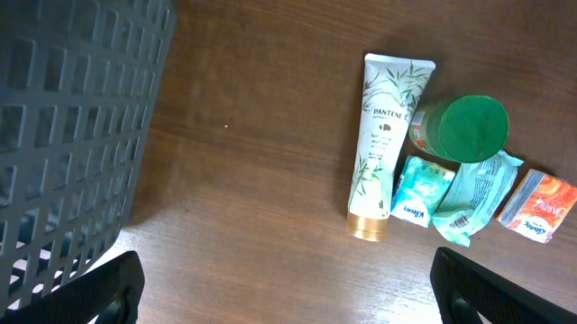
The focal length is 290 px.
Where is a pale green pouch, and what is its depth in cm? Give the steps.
Pixel: (483, 180)
Opposite edges: (450, 240), (500, 151)
Span in the image = √((500 − 450)² + (240 − 151)²) = 102 px
True span ≈ 11.8 cm
Distance from the camera = focal length × true span / span in the image = 290 × 11.8 / 102 = 33.5 cm
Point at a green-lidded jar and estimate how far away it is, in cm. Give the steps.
Pixel: (460, 126)
Opposite edges: (458, 98), (458, 161)
Span in the image = 161 − 98 = 63 px
True span ≈ 6.0 cm
Distance from the camera = focal length × true span / span in the image = 290 × 6.0 / 63 = 27.6 cm
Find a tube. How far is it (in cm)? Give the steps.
Pixel: (398, 76)
Opposite edges: (378, 240), (400, 59)
Span in the image = √((400 − 378)² + (240 − 59)²) = 182 px
True span ≈ 21.0 cm
Distance from the camera = focal length × true span / span in the image = 290 × 21.0 / 182 = 33.5 cm
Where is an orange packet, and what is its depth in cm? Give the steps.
Pixel: (542, 202)
Opposite edges: (520, 233), (557, 178)
Span in the image = √((557 − 520)² + (233 − 178)²) = 66 px
True span ≈ 7.0 cm
Distance from the camera = focal length × true span / span in the image = 290 × 7.0 / 66 = 30.8 cm
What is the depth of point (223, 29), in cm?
35.2
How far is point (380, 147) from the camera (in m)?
0.33
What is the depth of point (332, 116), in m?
0.36
